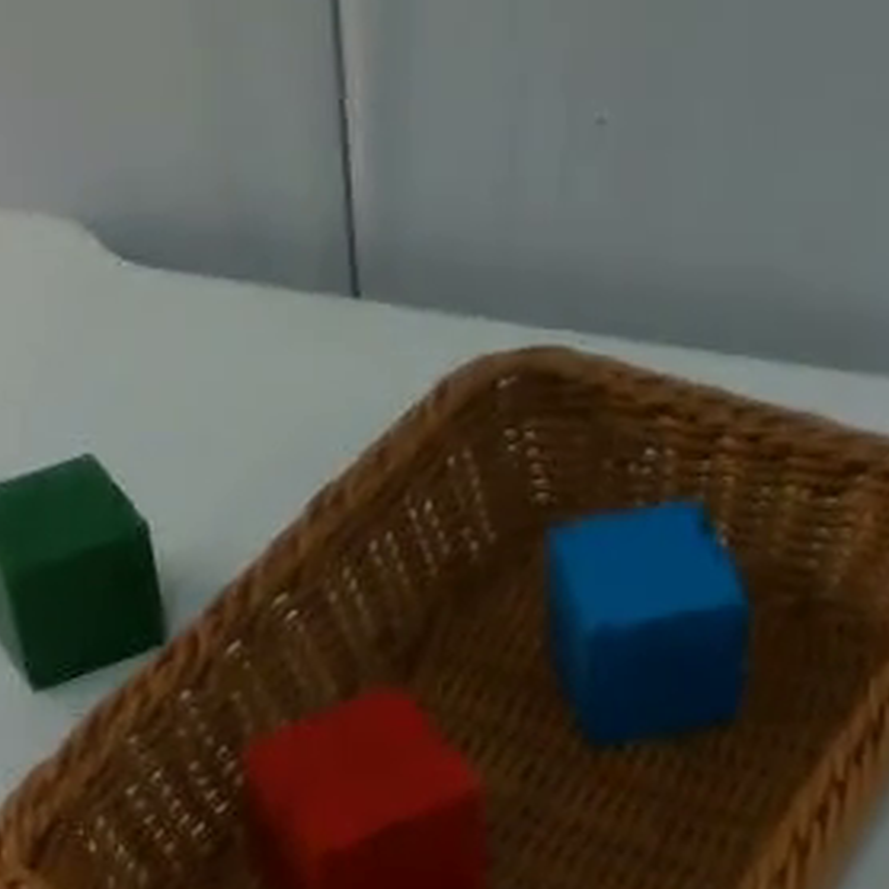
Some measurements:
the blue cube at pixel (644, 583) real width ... 6.0 centimetres
